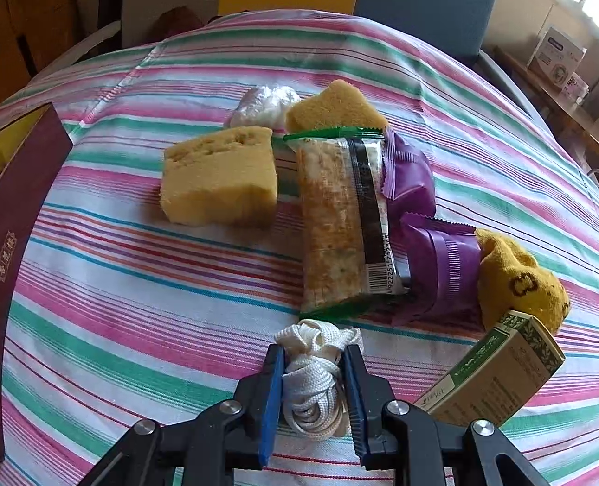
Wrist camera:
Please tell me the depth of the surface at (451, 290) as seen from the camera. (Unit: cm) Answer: 12.4 cm.
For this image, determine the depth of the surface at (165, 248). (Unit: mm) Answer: 151 mm.
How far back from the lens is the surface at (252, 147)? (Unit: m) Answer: 0.155 m.
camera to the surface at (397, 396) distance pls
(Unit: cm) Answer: 12.1 cm.
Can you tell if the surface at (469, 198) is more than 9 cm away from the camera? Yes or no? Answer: Yes.
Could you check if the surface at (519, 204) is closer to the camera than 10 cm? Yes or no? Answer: No.
